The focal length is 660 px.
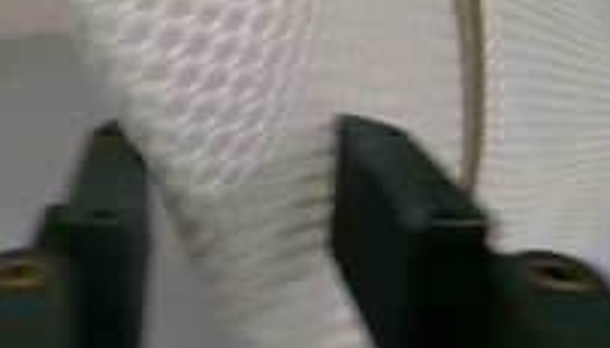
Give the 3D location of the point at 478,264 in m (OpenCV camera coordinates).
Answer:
(0.020, 0.011, 0.083)

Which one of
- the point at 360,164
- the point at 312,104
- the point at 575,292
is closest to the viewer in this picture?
the point at 575,292

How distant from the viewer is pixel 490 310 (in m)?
0.081

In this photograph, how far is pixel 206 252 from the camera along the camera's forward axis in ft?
0.351

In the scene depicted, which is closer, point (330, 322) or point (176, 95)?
point (176, 95)

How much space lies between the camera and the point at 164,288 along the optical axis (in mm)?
194

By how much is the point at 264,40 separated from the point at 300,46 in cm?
1.2

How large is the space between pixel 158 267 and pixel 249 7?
0.109 m

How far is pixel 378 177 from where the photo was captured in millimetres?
93

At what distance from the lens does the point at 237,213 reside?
0.110m

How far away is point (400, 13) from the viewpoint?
0.523 ft

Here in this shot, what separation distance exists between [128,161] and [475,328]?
0.051 meters

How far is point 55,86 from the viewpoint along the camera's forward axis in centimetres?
20.0

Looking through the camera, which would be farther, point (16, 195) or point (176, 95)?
point (16, 195)

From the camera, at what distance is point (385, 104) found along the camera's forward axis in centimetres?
15.1

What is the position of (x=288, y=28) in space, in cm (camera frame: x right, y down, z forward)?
(-0.3, -2.6, 11.8)

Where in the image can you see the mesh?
(249,146)
